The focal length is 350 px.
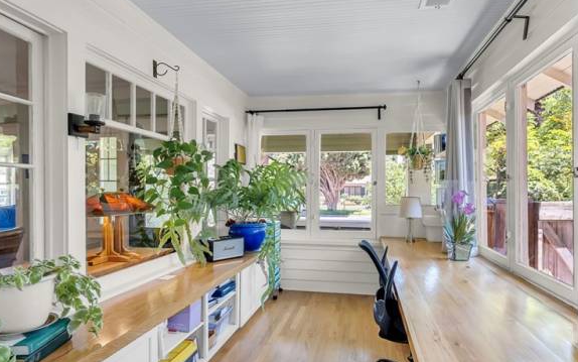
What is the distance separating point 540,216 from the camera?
2095mm

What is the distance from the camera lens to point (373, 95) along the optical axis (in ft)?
13.9

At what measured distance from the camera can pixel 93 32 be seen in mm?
1949

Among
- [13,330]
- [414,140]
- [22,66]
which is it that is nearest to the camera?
[13,330]

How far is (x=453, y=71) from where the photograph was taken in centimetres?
339

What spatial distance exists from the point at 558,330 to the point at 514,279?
2.82 feet

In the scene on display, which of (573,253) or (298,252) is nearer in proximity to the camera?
(573,253)

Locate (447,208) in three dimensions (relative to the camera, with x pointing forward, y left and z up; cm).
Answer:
(288, -131, -23)

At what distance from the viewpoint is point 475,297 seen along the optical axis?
181 cm

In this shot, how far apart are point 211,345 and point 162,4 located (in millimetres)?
2372

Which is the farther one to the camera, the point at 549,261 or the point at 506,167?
the point at 506,167

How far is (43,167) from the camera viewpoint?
68.7 inches

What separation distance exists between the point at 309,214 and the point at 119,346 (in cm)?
321

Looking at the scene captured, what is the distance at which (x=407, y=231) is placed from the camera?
13.6 ft

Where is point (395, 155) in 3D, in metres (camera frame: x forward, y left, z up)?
(4.27, -1.29, 0.30)

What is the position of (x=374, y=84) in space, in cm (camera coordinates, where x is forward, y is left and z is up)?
(384, -92, 104)

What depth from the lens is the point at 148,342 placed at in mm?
1758

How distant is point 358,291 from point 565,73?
3088mm

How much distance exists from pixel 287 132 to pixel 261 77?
0.99 m

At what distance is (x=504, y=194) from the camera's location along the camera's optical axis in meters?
2.54

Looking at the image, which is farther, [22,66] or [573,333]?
[22,66]

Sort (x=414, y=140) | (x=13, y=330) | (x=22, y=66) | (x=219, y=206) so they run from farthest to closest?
1. (x=414, y=140)
2. (x=219, y=206)
3. (x=22, y=66)
4. (x=13, y=330)

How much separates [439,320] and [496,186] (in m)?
1.66
